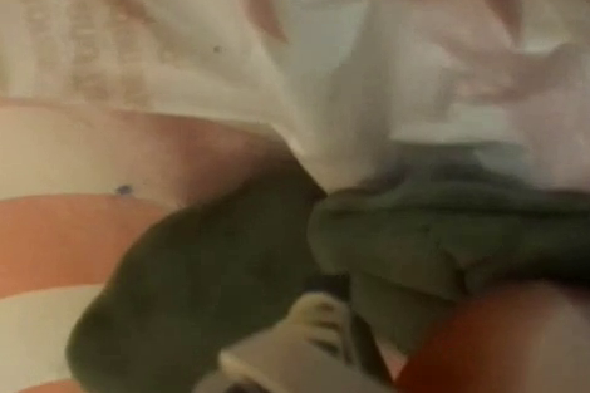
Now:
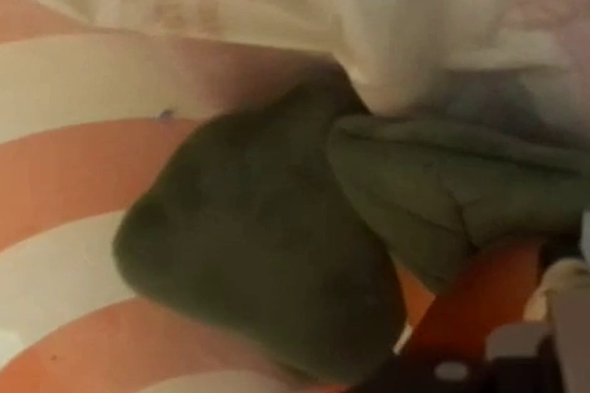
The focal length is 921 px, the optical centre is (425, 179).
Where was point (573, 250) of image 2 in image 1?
moved
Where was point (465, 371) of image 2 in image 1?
on the gripper
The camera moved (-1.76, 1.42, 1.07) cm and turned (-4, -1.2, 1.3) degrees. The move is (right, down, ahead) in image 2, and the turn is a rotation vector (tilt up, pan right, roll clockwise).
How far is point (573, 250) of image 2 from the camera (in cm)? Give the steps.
Match in image 1: it moved, so can't triangulate
Estimated depth ≈ 16.4 cm
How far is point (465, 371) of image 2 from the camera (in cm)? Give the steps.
Match in image 1: it moves with the camera, so can't triangulate
Estimated depth ≈ 11.8 cm
